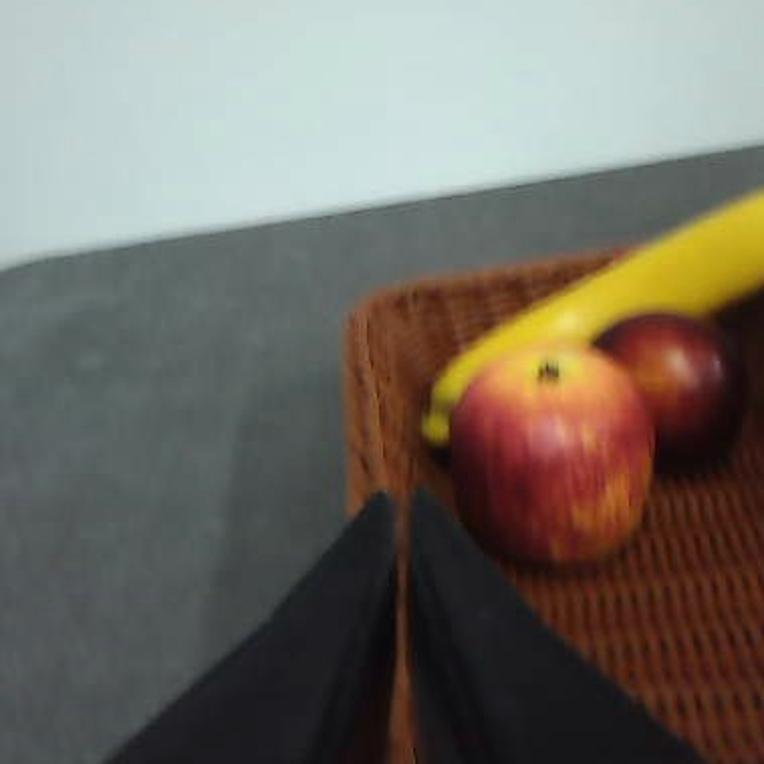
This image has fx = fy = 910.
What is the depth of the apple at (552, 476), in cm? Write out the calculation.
Actual size ≈ 7.1 cm
Edge pixels: (552, 347), (552, 561)
Size in the image = 561 - 347 = 214 px
Distance = focal length × actual size / size in the image = 910 × 7.1 / 214 = 30.2 cm
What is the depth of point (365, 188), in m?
0.71
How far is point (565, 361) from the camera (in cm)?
31.2
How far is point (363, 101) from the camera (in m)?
0.68
